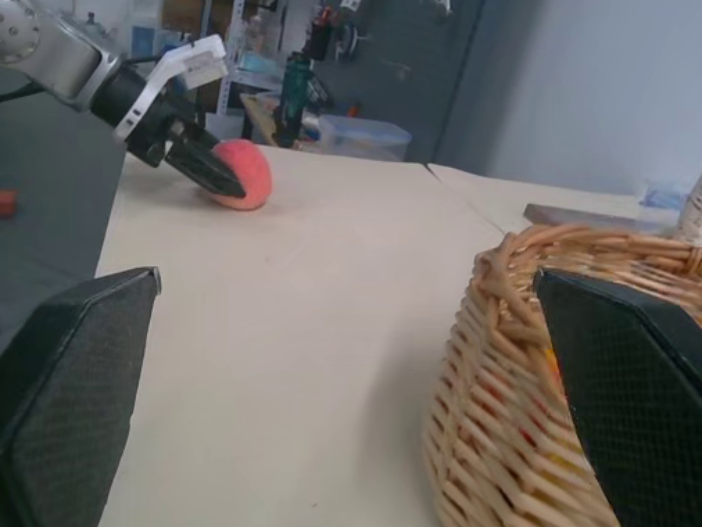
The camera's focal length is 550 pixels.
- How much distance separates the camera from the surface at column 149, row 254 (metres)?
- The depth is 0.381 m.
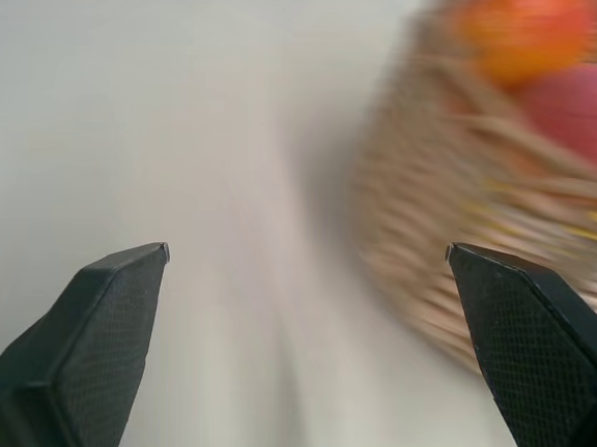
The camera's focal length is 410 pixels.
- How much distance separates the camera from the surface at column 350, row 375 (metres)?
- The depth is 0.176 m.
